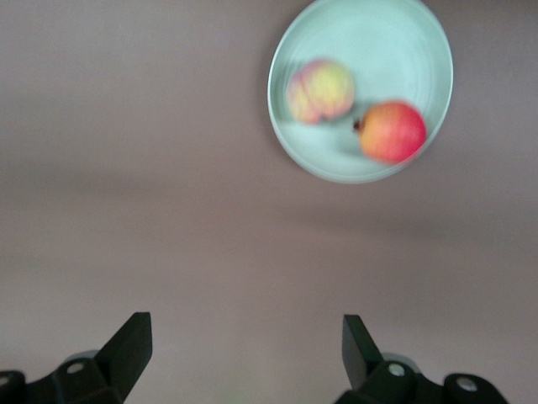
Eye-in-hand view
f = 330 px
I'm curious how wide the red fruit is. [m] 0.073 m.
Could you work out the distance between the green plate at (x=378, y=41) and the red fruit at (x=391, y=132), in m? 0.127 m.
